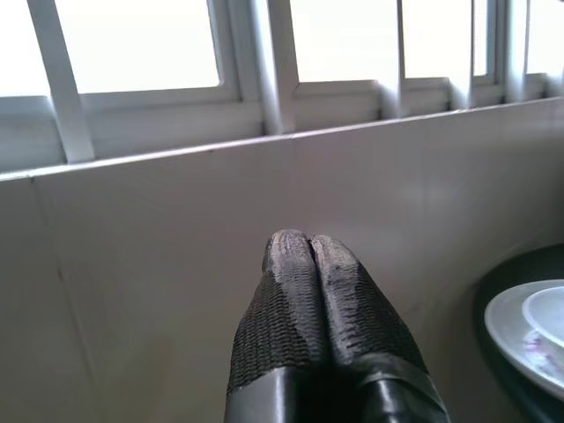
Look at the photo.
<question>Please estimate how far the spot at pixel (275, 71) lies from the spot at pixel (416, 126). Use inches. Leave out the unit.</question>
<answer>6.8</answer>
<question>Please estimate how far the spot at pixel (322, 119) lies from the spot at pixel (64, 70). Use inches. Leave out the unit.</question>
<answer>10.7</answer>
<question>Please estimate how far the spot at pixel (340, 257) lies from the spot at pixel (294, 356). Use inches. Leave out the unit.</question>
<answer>1.0</answer>
<question>Need to know the nearer one: the spot at pixel (322, 119) or the spot at pixel (64, 70).</question>
<answer>spot at pixel (64, 70)</answer>
<question>Is the spot at pixel (340, 257) at a shallower depth than the spot at pixel (416, 126)?</question>
<answer>Yes</answer>
<question>the depth at the spot at pixel (195, 200)? Use inches. Leave out the unit.</question>
<answer>10.6</answer>
